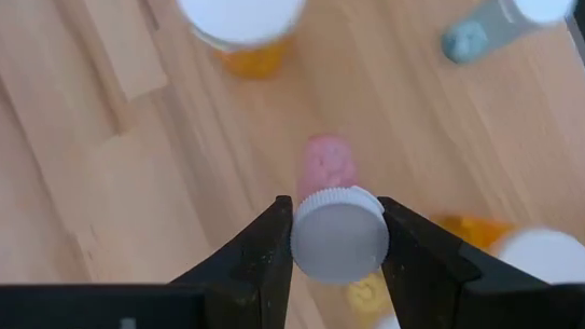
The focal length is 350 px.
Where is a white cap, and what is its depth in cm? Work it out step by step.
Position in the image: (339, 236)
Endpoints: (339, 188), (339, 283)
Size in the image = 283 − 188 = 95 px
Actual size ≈ 2.4 cm
Depth = focal length × actual size / size in the image = 350 × 2.4 / 95 = 8.8 cm
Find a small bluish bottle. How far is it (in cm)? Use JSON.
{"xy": [502, 18], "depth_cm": 14.4}
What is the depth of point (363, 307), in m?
0.18
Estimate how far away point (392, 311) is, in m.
0.17
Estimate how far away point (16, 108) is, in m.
0.31
